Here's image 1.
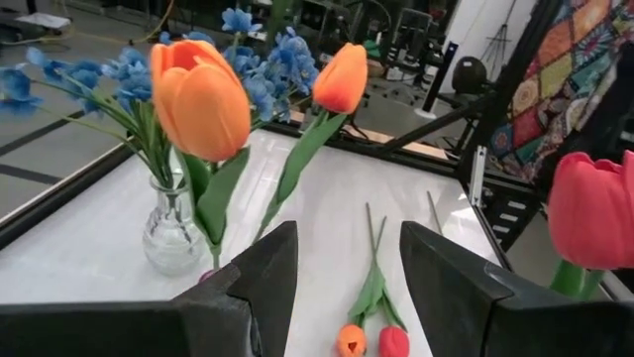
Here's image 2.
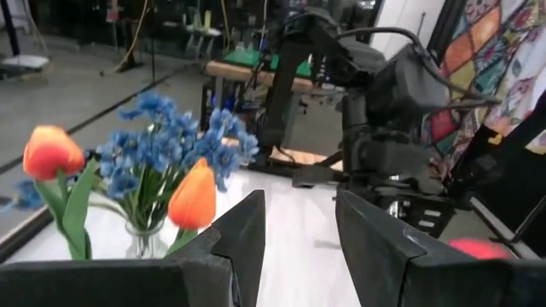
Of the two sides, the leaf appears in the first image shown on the left.
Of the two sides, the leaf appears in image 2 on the left.
